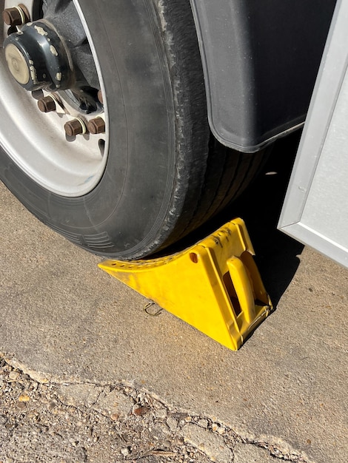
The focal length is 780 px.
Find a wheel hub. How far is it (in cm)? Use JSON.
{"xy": [38, 58], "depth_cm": 139.5}
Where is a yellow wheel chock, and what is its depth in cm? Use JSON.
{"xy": [206, 285], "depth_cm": 143.0}
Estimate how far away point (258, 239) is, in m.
1.732
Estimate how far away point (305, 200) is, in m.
1.244
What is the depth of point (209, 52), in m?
1.161
